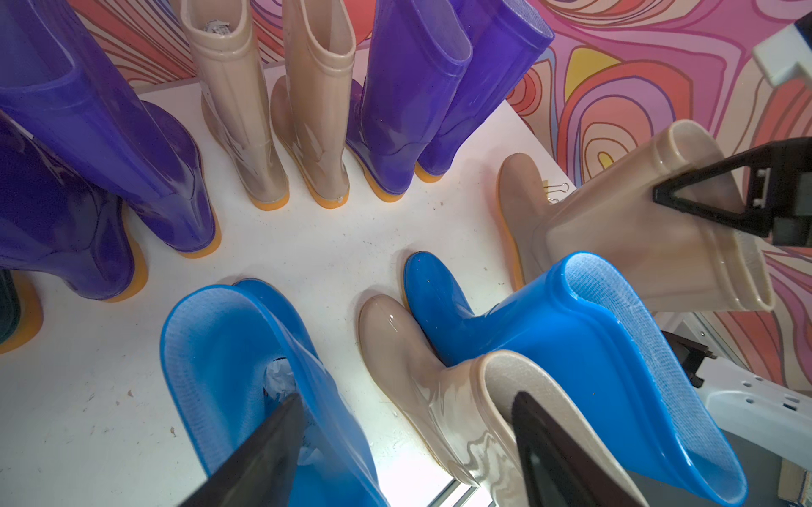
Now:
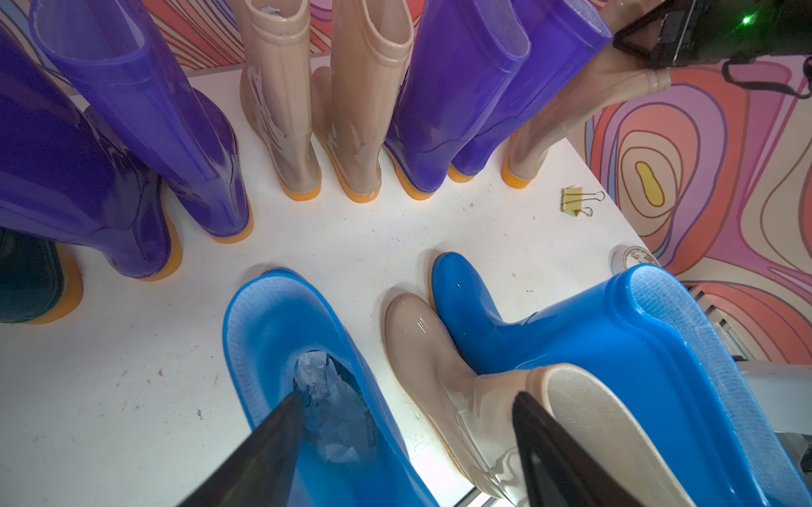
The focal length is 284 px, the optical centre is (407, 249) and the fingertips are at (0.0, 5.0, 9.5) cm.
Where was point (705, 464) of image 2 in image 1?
[640, 432]
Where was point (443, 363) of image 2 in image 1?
[414, 360]
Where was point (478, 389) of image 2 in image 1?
[441, 381]
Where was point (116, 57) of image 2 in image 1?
[46, 83]
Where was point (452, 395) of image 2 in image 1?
[423, 390]
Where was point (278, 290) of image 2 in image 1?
[221, 302]
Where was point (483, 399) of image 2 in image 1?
[446, 392]
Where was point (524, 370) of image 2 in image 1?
[472, 359]
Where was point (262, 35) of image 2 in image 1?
[204, 52]
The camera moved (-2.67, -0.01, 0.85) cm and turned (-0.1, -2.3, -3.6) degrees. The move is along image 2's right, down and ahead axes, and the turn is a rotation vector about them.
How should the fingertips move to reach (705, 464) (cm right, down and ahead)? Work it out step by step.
In image 1: (640, 432)
Lens distortion: small
Without the rotation = (640, 432) rotated by (0.1, 2.3, 3.6) degrees = (647, 453)
Disparity in x = 647 - 705 = -58 px
Pixels from centre = 647 - 407 = 240 px
Depth = (focal length · move right - pixels from centre · move ahead) / disparity = (284 · (-2.67) - 240 · 0.85) / (-58) = (-758.28 - 204) / (-58) = -962.28 / (-58) = 16.6 cm
Right of the camera ≈ 17.4 cm
Down from the camera ≈ 11.8 cm
Offset = (right, down, depth) - fingertips = (17.4, 11.8, 16.6) - (0.0, 5.0, 9.5) = (17.4, 6.8, 7.1) cm
Would the fingertips close on that exact spot? no
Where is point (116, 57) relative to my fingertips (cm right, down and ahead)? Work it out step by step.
In image 1: (46, 83)
Lens distortion: small
Without the rotation = (46, 83) rotated by (0.1, 2.3, 3.6) degrees = (84, 69)
Disparity in x = 84 - 116 = -32 px
Pixels from centre = 84 - 407 = -323 px
Depth = (focal length · move right - pixels from centre · move ahead) / disparity = (284 · (-2.67) - (-323) · 0.85) / (-32) = (-758.28 - (-274.55)) / (-32) = -483.73 / (-32) = 15.1 cm
Right of the camera ≈ -15.5 cm
Down from the camera ≈ -9.6 cm
Offset = (right, down, depth) - fingertips = (-15.5, -9.6, 15.1) - (0.0, 5.0, 9.5) = (-15.5, -14.6, 5.6) cm
Would the fingertips close on that exact spot? no
